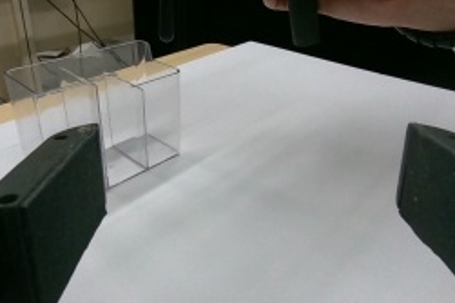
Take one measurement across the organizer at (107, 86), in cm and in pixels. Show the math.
True size ≈ 13.0 cm
Edge pixels: (21, 138), (178, 100)
Size in the image = sqrt((178 - 21)^2 + (138 - 100)^2) = 162 px
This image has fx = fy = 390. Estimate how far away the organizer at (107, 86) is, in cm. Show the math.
Depth = focal length * true size / size in the image = 390 * 13.0 / 162 = 31.3 cm
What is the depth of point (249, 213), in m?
0.314
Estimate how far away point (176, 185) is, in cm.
34.3
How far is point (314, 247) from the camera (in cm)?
28.4
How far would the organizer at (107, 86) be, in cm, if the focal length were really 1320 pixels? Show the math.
Depth = focal length * true size / size in the image = 1320 * 13.0 / 162 = 105.9 cm
